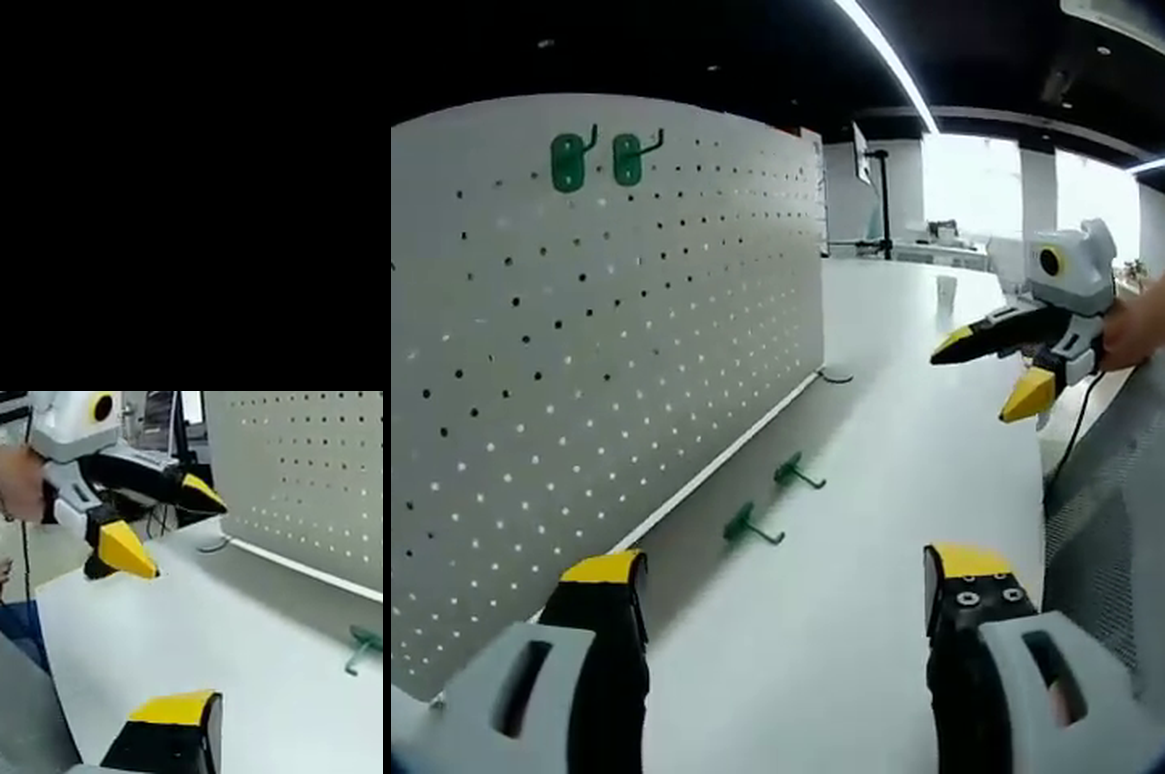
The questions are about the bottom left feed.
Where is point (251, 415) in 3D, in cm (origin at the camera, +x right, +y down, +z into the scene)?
(7.0, -22.5, 45.2)

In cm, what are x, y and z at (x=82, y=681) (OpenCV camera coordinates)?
(-12.9, 10.7, 38.1)

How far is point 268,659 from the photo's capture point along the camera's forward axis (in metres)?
0.34

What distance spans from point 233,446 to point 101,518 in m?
0.33

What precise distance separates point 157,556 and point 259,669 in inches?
14.32

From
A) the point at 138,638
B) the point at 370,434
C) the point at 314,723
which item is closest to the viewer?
the point at 314,723

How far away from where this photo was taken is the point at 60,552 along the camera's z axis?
134.93 inches

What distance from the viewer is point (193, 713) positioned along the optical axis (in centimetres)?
9.8

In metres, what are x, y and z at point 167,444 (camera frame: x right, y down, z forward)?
(-0.078, -0.336, 0.874)

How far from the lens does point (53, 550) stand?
353.7 cm

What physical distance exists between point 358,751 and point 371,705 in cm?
4.8

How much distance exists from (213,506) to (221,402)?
0.27m

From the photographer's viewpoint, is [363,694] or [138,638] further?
[138,638]

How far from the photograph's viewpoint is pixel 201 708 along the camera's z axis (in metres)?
0.10

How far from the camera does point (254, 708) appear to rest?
0.29 m

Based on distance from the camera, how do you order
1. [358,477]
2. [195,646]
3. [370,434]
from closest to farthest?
[370,434]
[358,477]
[195,646]

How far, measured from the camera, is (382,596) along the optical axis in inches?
14.42

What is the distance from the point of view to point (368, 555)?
360 millimetres

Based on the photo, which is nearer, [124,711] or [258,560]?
[124,711]

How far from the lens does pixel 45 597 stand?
1.974 ft

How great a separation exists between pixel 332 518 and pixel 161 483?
20.4cm

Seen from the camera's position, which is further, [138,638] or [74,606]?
[74,606]

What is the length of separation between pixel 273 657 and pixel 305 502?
19.8 centimetres
